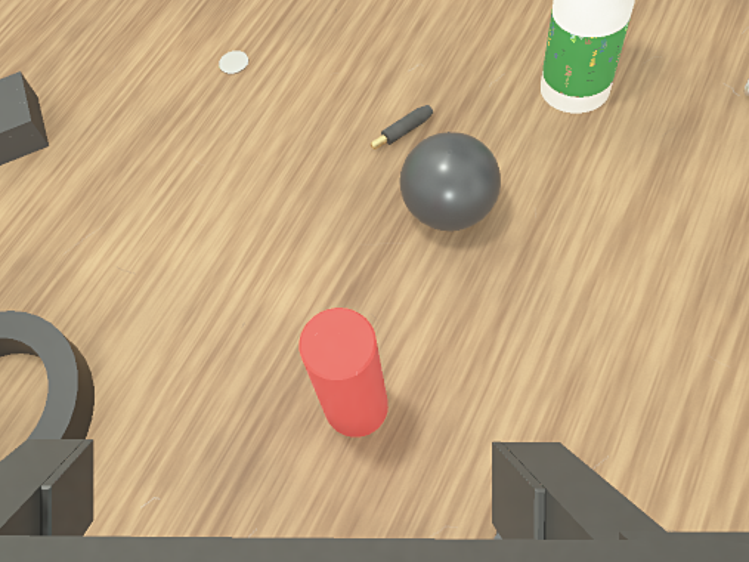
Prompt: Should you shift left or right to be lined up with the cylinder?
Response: right

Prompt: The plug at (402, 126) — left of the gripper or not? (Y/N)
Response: N

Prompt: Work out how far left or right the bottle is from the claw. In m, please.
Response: right 0.163

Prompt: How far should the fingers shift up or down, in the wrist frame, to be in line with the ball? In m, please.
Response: up 0.075

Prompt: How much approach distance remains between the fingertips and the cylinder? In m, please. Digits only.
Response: 0.166

